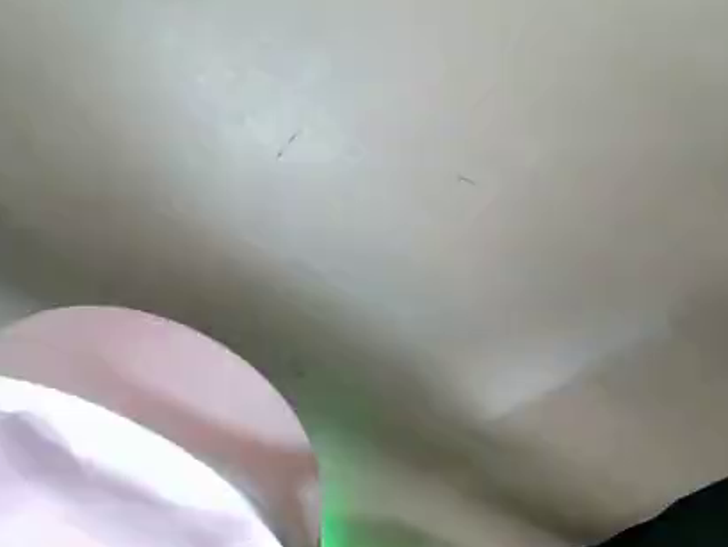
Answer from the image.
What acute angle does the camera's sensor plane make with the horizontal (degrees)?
45
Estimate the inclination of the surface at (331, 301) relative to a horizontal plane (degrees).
0
